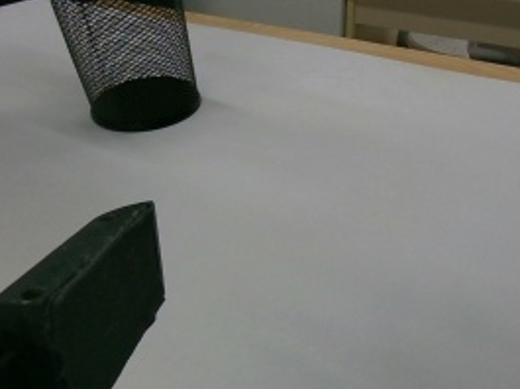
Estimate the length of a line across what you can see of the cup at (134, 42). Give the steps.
True span ≈ 7.7 cm
Opposite edges: (69, 51), (187, 35)
Apparent span = sqrt((187 - 69)^2 + (51 - 35)^2) = 119 px
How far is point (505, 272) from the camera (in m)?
0.202
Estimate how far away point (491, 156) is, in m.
0.281
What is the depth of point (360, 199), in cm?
24.5
